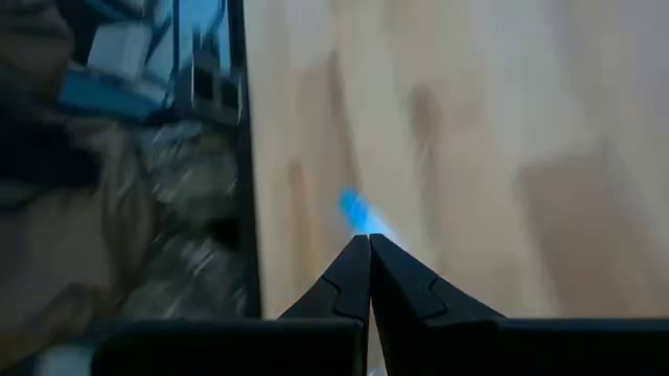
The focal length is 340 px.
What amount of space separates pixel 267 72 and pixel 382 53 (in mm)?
110

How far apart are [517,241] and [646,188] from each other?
0.168 feet

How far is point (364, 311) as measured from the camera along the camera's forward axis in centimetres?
6.0

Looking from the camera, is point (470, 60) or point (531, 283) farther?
point (470, 60)

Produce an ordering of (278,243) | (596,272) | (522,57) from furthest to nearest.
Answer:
(278,243), (522,57), (596,272)

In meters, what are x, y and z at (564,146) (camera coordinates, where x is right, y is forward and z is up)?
(0.100, 0.150, 0.018)

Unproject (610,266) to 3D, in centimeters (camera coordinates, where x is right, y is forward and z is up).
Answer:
(10.7, 13.3, -3.1)

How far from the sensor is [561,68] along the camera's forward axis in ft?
0.513

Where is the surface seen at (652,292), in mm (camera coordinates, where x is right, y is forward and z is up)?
(116, 125, -39)

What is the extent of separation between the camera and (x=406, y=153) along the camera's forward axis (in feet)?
0.640

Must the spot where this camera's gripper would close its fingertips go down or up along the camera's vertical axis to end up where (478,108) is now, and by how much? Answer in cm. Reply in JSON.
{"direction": "up", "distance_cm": 6.0}

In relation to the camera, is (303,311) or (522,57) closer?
(303,311)

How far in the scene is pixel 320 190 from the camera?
22.7 cm

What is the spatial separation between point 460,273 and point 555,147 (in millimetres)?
73

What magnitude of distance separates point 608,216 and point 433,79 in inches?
4.28

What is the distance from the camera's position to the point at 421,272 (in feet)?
0.248

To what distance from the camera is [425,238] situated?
7.04 inches

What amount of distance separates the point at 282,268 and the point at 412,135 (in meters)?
0.125

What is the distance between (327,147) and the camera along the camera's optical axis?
0.230m

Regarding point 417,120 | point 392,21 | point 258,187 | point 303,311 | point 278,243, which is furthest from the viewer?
point 258,187

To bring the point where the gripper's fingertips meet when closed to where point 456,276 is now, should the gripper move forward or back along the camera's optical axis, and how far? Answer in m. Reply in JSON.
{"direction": "forward", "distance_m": 0.058}

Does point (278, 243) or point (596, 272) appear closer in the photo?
point (596, 272)

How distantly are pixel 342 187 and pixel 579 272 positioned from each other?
130 mm

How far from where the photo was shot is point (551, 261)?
0.476 feet

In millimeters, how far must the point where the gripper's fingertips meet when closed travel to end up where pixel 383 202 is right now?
90

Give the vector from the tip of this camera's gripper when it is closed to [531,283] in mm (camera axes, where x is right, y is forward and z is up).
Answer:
(73, 39, -24)

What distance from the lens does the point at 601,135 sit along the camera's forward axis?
0.469 feet
